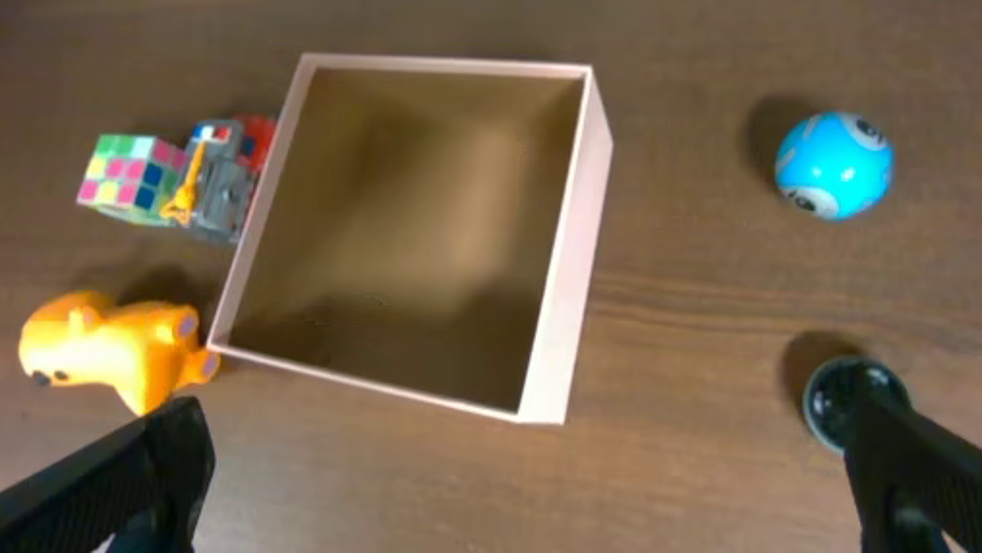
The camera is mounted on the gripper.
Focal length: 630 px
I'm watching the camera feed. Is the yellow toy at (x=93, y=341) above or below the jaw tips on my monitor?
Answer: above
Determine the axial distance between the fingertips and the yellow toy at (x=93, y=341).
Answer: 26.6 centimetres
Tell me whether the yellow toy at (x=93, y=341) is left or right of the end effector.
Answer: left
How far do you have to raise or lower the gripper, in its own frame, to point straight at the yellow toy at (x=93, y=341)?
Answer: 18.6 centimetres down
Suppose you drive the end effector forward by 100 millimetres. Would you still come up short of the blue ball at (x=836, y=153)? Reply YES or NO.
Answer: YES
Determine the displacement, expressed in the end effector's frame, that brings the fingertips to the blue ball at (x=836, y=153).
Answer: 17.2 centimetres right, 4.3 centimetres down, 24.3 centimetres forward
